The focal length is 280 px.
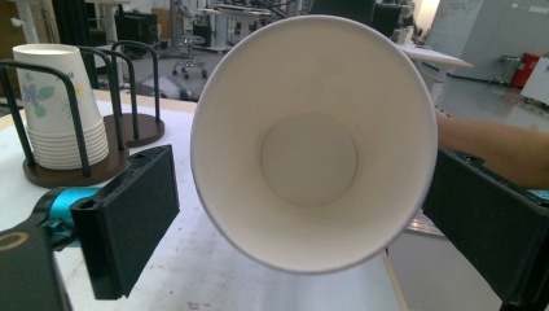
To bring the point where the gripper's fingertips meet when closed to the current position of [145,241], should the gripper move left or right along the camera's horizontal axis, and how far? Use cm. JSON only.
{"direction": "left", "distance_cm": 4.6}

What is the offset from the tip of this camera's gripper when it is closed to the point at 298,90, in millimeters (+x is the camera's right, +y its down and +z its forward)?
(0, -34, 3)

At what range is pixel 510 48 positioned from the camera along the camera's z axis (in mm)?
4337

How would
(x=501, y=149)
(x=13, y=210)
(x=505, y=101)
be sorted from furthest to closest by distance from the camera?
(x=505, y=101)
(x=501, y=149)
(x=13, y=210)

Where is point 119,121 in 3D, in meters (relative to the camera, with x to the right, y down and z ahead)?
(-0.195, -0.043, 0.352)

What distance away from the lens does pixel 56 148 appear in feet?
0.973

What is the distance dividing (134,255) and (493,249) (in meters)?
0.092

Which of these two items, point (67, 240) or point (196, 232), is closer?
point (67, 240)

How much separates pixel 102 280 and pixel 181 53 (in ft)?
13.533

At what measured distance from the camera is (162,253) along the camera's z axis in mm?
245

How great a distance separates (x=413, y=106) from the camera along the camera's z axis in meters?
0.083

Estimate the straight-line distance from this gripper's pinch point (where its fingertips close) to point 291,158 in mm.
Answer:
28

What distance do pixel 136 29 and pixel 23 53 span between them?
326.1 centimetres

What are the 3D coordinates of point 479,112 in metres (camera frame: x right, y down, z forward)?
(2.427, -0.512, 3.299)

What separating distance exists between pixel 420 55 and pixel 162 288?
3018 millimetres

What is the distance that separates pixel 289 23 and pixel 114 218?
0.069 meters

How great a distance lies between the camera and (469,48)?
14.508 ft

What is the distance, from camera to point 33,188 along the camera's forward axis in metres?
0.296

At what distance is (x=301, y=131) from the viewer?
0.138 meters

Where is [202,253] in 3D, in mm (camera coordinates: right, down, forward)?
(-64, 88, 251)

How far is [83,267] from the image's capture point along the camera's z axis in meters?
0.222

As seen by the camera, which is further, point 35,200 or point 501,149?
point 501,149

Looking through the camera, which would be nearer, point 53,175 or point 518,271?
point 518,271

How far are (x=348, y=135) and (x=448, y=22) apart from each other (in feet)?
18.038

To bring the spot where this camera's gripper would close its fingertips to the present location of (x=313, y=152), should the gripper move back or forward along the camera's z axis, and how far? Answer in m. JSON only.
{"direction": "forward", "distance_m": 0.026}

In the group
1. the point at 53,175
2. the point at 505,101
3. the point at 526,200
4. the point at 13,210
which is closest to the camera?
the point at 526,200

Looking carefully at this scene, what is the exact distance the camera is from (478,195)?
0.247 ft
